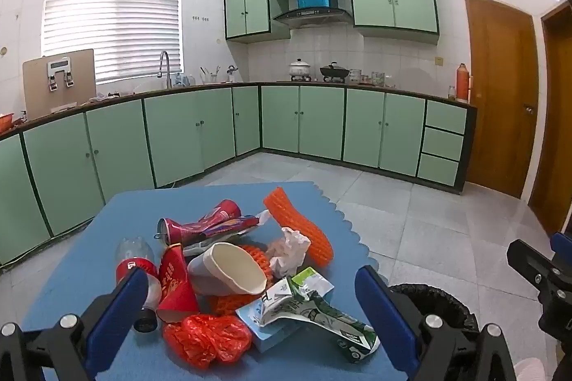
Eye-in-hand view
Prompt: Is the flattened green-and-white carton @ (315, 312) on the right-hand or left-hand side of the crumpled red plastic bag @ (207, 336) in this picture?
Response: right

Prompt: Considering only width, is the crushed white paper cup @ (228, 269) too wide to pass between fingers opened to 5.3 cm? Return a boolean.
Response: True

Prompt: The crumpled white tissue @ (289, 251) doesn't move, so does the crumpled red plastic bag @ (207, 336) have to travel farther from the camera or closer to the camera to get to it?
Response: farther

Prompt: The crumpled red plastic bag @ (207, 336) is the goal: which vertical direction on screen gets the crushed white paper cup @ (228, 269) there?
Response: down

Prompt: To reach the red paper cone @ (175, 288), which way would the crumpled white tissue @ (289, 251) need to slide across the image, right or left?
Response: left

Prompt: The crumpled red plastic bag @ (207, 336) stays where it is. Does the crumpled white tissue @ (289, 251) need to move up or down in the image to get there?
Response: down

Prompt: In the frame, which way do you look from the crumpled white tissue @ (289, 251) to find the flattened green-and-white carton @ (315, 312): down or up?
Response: down

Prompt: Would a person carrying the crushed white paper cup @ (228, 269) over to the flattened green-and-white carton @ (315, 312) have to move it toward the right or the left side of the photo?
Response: right

